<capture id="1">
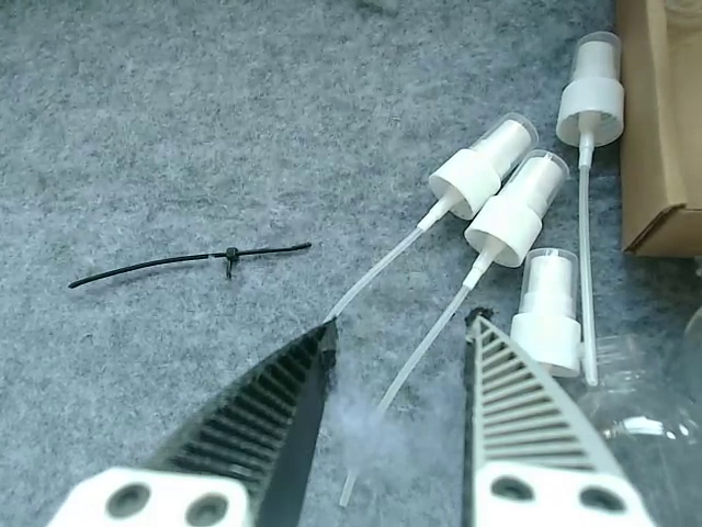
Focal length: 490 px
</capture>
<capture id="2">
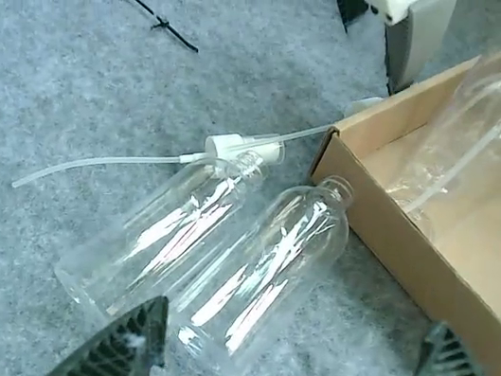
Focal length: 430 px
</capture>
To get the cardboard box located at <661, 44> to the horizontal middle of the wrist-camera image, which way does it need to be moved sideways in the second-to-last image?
left
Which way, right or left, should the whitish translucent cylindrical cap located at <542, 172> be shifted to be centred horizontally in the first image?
left
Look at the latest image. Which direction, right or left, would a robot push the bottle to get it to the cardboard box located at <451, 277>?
right
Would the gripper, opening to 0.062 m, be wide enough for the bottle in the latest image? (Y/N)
Y
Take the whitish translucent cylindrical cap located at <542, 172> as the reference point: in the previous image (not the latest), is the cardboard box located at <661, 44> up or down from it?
up
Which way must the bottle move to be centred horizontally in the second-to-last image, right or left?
left
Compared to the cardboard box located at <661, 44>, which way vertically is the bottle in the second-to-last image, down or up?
down
